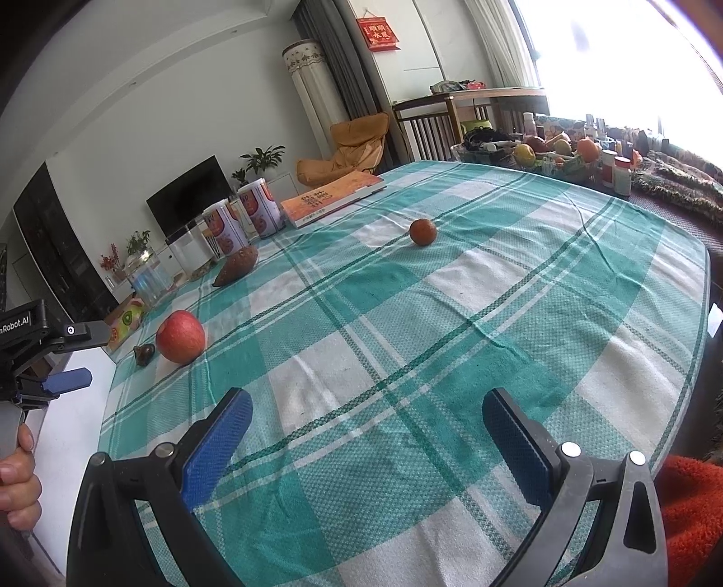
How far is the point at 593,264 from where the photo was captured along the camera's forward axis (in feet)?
0.653

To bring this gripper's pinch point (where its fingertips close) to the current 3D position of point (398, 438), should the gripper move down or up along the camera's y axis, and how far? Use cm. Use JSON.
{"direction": "down", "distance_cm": 4.1}

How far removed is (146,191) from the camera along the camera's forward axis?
2.018 meters

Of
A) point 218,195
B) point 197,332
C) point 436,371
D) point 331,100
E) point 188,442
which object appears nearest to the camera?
point 188,442

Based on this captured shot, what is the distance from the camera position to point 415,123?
6.288 ft

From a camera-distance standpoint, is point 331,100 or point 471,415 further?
point 331,100

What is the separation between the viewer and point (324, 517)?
0.128 m

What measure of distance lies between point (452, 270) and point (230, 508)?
282mm

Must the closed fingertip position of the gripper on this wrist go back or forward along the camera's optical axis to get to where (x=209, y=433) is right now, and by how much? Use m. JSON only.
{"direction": "back", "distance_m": 0.053}

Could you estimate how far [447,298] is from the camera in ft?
0.772

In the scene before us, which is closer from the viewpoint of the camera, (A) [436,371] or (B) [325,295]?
(A) [436,371]

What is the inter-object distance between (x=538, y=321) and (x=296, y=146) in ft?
10.005

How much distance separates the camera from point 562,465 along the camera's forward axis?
5.6 cm

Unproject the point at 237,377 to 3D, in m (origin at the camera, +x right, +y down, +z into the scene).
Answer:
(-0.125, 0.065, 0.246)

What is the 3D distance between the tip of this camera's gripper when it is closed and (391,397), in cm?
5.8

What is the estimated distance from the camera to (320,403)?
194 millimetres

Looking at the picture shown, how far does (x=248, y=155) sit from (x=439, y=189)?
2.674 m

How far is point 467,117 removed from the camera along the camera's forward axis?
6.760 feet

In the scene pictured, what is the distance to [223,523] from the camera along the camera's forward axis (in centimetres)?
13.1

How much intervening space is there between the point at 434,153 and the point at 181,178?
2.442 metres

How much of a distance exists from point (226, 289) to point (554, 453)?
1.541 feet

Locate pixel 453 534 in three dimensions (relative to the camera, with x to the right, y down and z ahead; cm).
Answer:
(4.3, 11.2, 10.0)

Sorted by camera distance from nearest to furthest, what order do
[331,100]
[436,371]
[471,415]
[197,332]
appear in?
[471,415]
[436,371]
[197,332]
[331,100]

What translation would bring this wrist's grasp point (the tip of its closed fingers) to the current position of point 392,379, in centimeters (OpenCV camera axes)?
(1.7, 1.2, 6.3)

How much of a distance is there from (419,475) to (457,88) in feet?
8.420

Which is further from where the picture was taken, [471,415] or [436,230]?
[436,230]

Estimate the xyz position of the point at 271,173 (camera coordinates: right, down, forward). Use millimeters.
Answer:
(-962, -1408, 2484)
